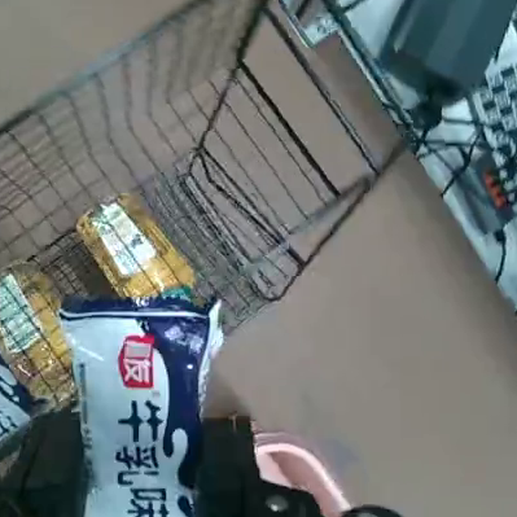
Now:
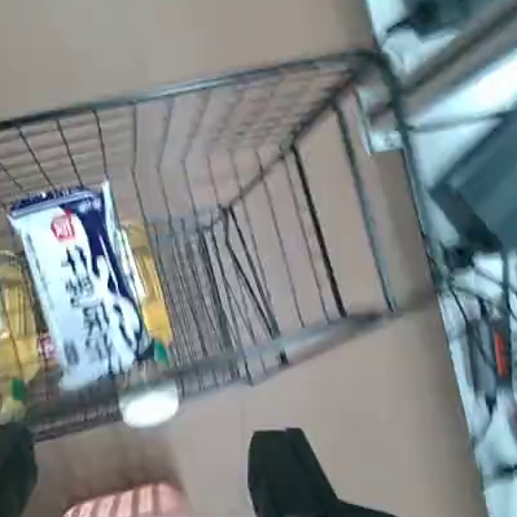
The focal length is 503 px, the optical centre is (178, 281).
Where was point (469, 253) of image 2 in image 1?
[437, 108]
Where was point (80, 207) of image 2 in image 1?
moved
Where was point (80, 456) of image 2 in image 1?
hidden
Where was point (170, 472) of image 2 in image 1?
[234, 404]
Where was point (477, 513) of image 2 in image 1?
[516, 339]
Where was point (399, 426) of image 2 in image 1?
[423, 288]
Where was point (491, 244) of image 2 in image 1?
[450, 89]
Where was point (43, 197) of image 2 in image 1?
moved
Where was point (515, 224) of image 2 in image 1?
[467, 62]
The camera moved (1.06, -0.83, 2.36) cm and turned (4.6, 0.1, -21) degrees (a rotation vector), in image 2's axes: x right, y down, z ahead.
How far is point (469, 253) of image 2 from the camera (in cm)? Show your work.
Match in image 1: (437, 108)
Lens distortion: small
With the camera's turn undone = (437, 108) rotated by (-4.6, -0.1, 21) degrees = (469, 253)
Parallax in x = 469 - 469 = 0 px, too small to triangulate
Depth by eye ≈ 63.1 cm
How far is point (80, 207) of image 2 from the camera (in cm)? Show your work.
Match in image 1: it moved, so can't triangulate
Depth by eye ≈ 22.5 cm
